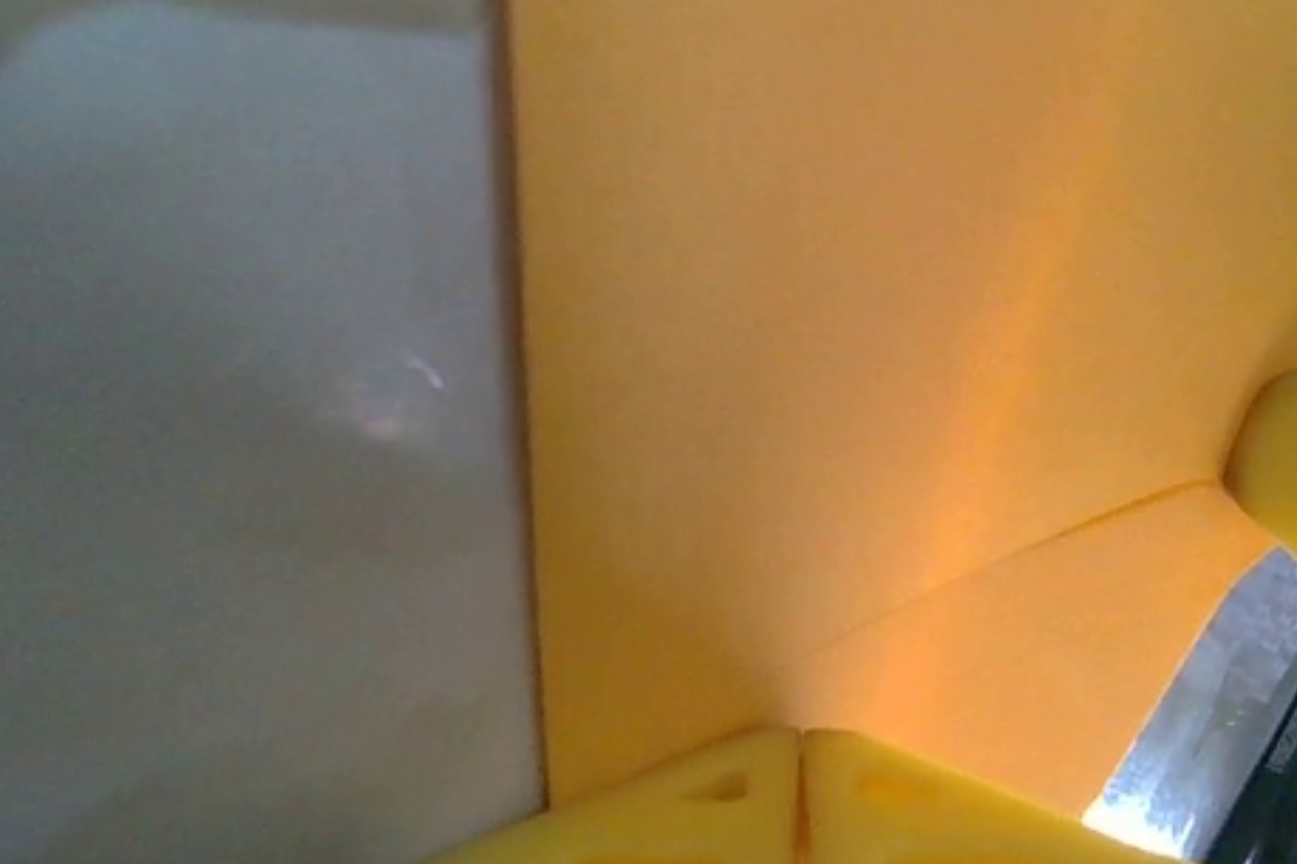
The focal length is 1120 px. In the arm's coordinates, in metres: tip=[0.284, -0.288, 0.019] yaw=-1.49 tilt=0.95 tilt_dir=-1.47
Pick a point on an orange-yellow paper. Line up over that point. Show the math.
Orange-yellow paper: pixel (952, 21)
Where the gripper would land: (775, 770)
Error right in the picture ≈ 0.020 m
Error up in the picture ≈ 0.060 m
Picture right, in the arm's axes = (cos(yaw), sin(yaw)) = (cos(-1.49), sin(-1.49)) = (0.081, -0.997)
Picture up, in the arm's axes = (-sin(yaw), cos(yaw)) = (0.997, 0.081)
Move = error right * picture right + error up * picture up = 0.020 * (0.081, -0.997) + 0.060 * (0.997, 0.081) = (0.061, -0.015) m
Goal = tip + move = (0.284, -0.288) + (0.061, -0.015) = (0.345, -0.303) m
Distance to move = sqrt(0.061^2 + (-0.015)^2) = 0.063 m
Already lined up (within 0.02 m)? 0.063 >= 0.02, so no
